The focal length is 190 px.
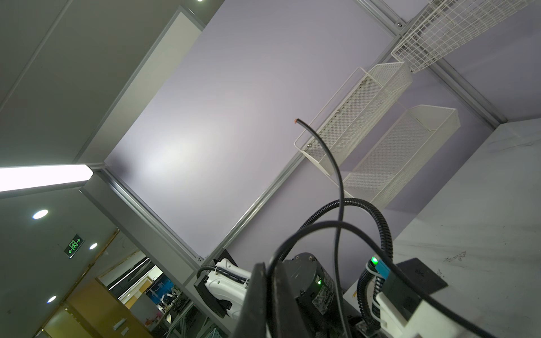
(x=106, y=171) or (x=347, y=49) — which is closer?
(x=347, y=49)

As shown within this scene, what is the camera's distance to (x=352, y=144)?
51.7 centimetres

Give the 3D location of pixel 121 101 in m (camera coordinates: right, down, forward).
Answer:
(-0.693, -0.277, 0.904)

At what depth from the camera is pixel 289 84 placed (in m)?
0.655

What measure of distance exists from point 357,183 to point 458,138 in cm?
35.8

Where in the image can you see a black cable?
[337,171]

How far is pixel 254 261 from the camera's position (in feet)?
2.270

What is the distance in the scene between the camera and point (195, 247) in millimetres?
711

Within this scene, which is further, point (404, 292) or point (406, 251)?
point (406, 251)

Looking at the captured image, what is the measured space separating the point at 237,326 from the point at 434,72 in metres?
0.859

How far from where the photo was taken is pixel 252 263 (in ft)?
2.273

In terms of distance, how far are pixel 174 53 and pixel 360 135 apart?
34.09 inches

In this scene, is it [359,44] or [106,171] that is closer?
[359,44]

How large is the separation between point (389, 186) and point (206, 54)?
0.700m

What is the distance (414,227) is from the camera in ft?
1.884

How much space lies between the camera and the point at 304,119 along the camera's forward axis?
0.657 meters

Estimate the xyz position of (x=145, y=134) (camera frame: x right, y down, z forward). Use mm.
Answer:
(-452, -102, 703)

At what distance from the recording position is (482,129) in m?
0.616
